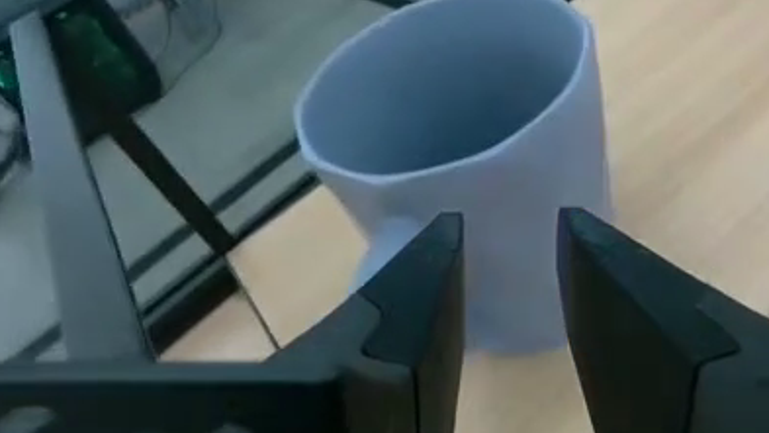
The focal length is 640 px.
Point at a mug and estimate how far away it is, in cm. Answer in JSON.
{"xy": [449, 110], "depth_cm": 22.4}
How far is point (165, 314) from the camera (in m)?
0.328
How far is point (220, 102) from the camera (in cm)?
225.6
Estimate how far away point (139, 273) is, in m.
1.730
